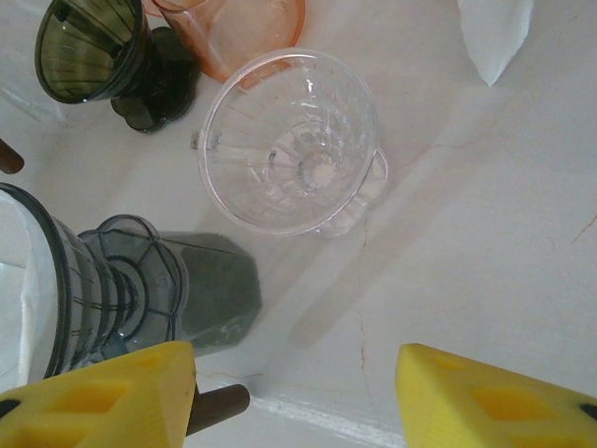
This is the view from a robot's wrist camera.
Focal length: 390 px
What's the camera depth reading for pixel [463, 51]? Report lengths in centimeters. Format: JSON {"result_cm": 26.0}
I'd like to know the distance between pixel [261, 218] and pixel [260, 107]. Report lengths in centimeters. Format: JSON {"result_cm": 7.4}
How far is it from pixel [338, 198] over to pixel [463, 51]? Report lengths in centimeters. Format: JSON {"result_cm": 14.8}
From this vantage point, how far off is pixel [260, 107]? Report lengths in centimeters. Format: JSON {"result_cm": 24.6}
